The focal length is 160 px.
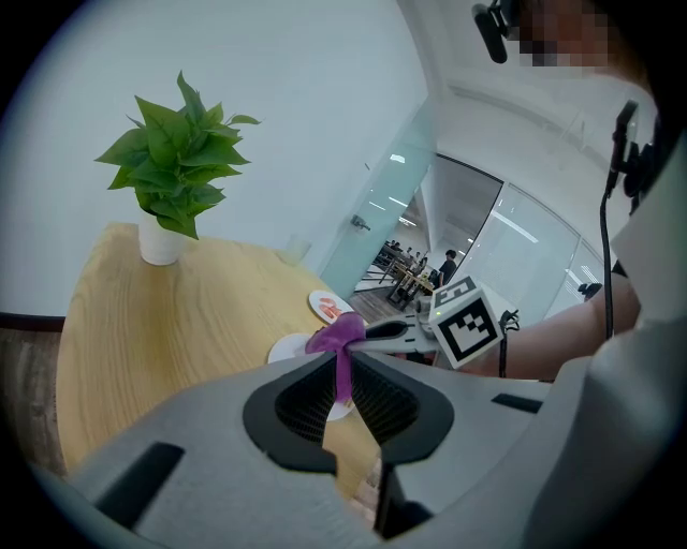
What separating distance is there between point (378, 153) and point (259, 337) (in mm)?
1340

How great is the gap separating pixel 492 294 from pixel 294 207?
197.2 cm

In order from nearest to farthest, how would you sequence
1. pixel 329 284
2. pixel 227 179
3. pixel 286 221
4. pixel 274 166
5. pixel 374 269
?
pixel 227 179 < pixel 274 166 < pixel 286 221 < pixel 329 284 < pixel 374 269

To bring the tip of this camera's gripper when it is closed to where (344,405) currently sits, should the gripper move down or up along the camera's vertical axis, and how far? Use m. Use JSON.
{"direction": "down", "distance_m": 0.140}

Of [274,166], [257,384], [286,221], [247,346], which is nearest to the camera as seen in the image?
[257,384]

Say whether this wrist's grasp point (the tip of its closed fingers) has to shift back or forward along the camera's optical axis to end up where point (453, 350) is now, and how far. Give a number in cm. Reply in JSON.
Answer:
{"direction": "forward", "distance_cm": 2.3}

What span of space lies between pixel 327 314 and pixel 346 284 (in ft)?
4.397

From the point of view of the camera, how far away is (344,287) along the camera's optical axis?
1.740m

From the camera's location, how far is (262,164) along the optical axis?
61.5 centimetres

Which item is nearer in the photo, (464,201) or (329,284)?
(329,284)

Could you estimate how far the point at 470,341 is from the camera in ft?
0.419

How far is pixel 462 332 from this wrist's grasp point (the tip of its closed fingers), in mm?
109

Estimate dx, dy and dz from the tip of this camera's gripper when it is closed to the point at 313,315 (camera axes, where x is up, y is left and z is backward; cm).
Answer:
(-5.1, 7.8, -26.0)

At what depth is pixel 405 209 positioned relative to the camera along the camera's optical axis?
5.729 feet

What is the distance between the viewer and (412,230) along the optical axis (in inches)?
133.87

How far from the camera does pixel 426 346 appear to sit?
15.9 centimetres

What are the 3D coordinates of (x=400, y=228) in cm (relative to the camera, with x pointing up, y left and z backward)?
(96.6, -129.2, -348.0)

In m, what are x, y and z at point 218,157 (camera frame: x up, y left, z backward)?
(0.121, 0.132, -0.124)

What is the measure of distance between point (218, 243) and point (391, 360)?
0.499 m

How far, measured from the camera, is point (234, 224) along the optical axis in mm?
681

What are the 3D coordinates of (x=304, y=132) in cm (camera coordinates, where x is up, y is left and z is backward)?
(69.0, 19.4, -64.4)

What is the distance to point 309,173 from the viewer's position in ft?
2.647

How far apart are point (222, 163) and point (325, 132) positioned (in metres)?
0.869

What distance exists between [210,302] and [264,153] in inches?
27.63

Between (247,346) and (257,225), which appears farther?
(257,225)

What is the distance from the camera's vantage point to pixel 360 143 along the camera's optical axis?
0.892 m
